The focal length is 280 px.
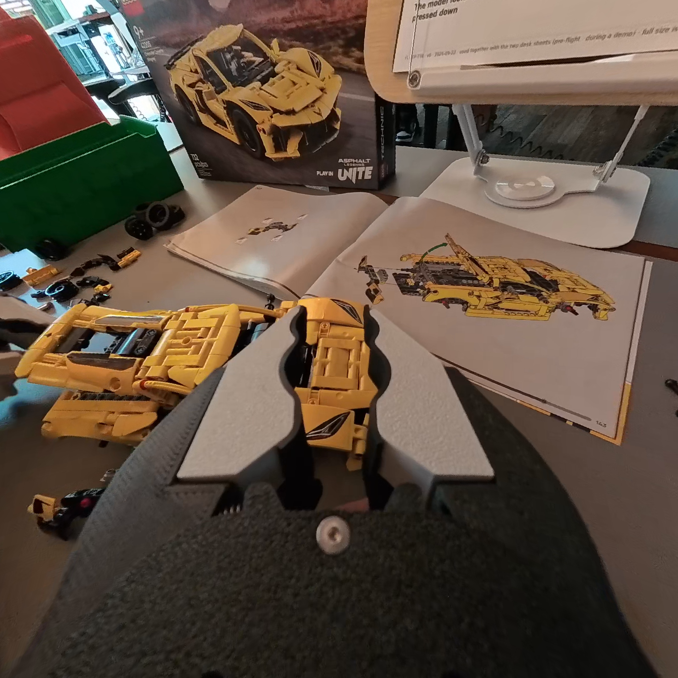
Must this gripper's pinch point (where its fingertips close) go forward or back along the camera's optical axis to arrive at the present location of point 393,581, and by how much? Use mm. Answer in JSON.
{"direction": "back", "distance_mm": 108}

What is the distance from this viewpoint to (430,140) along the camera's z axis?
5.875 feet

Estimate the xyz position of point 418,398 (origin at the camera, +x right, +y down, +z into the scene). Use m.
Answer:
(0.023, 0.017, 0.082)

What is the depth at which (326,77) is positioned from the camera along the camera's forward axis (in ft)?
1.12

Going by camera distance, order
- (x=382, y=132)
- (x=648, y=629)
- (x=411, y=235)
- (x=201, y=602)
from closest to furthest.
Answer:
(x=201, y=602) < (x=648, y=629) < (x=411, y=235) < (x=382, y=132)

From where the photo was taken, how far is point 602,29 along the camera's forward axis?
0.19 metres

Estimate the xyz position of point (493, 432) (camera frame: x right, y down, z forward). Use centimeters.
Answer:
(3.9, 2.4, 7.2)

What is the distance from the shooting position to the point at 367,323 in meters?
0.13

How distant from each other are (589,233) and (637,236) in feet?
0.13

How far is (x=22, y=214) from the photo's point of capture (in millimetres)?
420

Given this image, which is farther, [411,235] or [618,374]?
[411,235]

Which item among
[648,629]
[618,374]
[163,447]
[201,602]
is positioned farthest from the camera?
[618,374]

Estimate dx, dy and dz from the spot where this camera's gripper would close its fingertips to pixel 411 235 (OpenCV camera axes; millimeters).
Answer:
(80, -98, 159)

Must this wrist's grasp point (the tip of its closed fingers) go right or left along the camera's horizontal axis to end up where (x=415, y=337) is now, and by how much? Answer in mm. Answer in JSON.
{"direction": "right", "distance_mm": 66}

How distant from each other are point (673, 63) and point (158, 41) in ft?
1.89

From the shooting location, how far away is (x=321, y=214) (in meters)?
0.38

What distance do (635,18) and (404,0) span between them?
176 mm

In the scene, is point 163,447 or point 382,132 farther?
point 382,132

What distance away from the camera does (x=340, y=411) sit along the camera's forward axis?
17.1cm

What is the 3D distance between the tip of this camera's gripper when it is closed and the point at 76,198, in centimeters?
55.3

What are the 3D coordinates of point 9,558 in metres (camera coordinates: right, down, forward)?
(-0.224, 0.149, 0.193)

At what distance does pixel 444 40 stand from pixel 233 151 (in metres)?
0.36

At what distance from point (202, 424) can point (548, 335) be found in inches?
10.01

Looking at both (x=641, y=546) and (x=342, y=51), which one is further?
(x=342, y=51)

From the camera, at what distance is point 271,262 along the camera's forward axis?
0.33 m

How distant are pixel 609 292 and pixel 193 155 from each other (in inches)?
25.60

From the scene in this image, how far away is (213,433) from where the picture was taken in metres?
0.07
